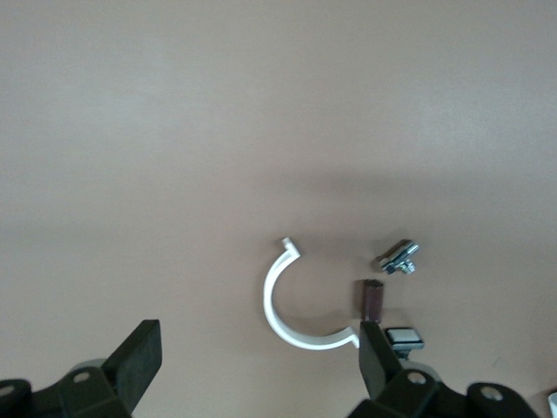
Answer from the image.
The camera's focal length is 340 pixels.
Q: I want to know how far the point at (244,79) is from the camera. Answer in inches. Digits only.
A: 17.2
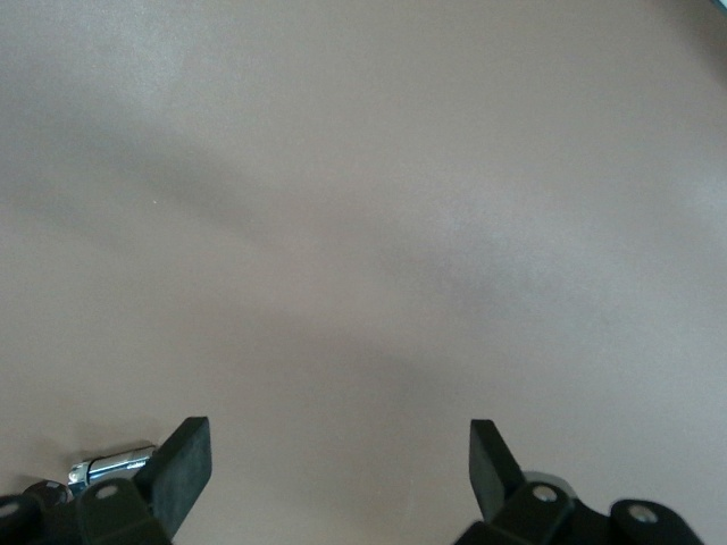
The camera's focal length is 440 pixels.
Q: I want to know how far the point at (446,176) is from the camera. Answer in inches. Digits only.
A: 12.1
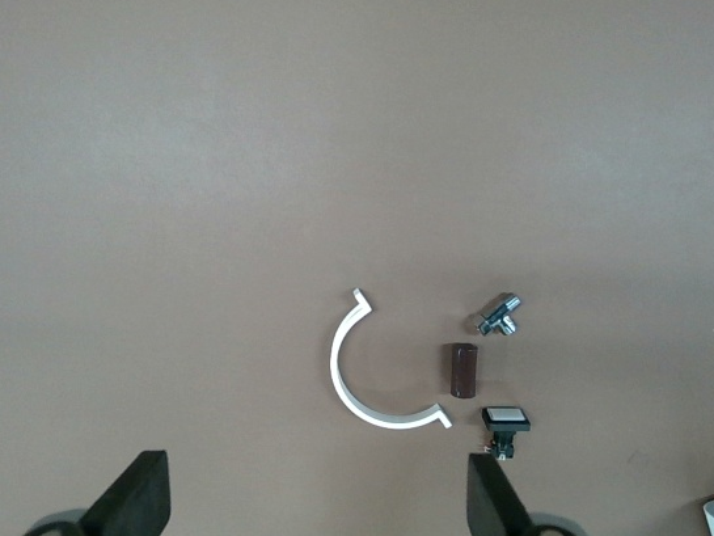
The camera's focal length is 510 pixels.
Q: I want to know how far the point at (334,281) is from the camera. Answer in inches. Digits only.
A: 23.7
